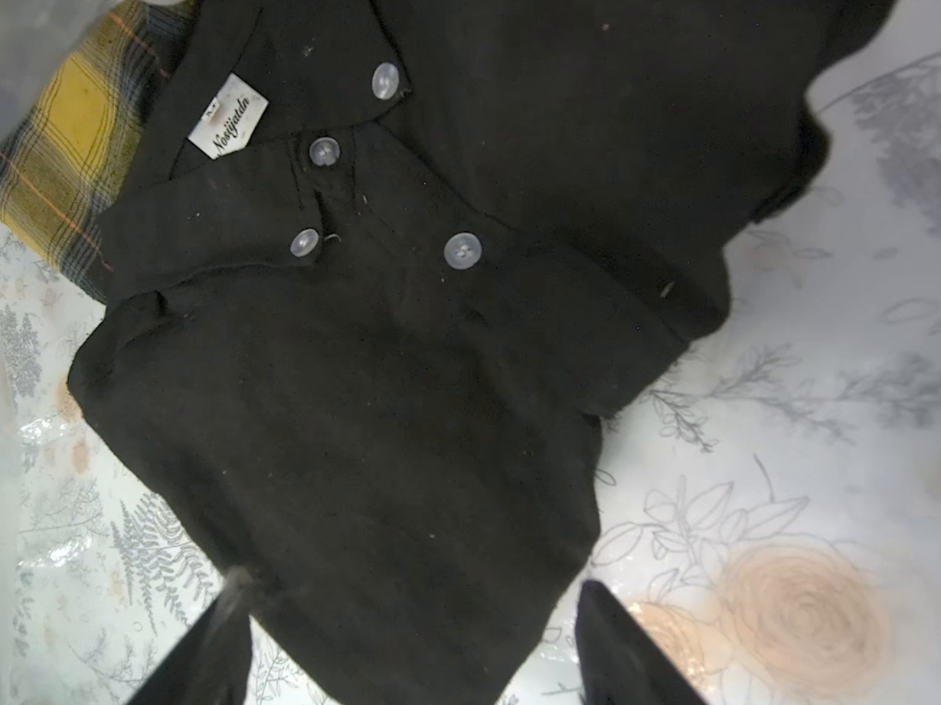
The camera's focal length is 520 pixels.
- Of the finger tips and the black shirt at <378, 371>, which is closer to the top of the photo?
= the black shirt at <378, 371>
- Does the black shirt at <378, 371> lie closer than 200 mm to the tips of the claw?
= yep
